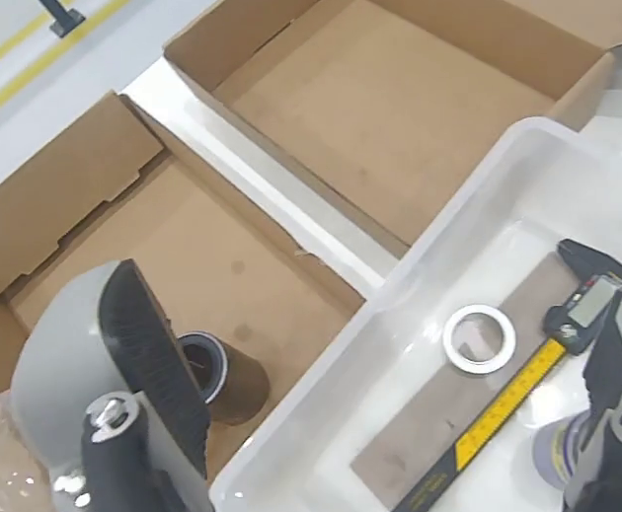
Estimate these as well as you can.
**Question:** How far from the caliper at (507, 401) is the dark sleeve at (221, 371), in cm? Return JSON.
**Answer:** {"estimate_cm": 18.5}

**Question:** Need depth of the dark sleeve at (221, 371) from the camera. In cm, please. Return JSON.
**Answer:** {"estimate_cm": 29.6}

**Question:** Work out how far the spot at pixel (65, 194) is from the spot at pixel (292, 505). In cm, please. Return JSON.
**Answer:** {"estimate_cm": 32.6}

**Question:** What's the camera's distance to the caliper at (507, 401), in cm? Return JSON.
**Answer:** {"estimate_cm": 29.6}

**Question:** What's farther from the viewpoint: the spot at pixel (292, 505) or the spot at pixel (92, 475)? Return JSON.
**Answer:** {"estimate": "spot at pixel (292, 505)"}

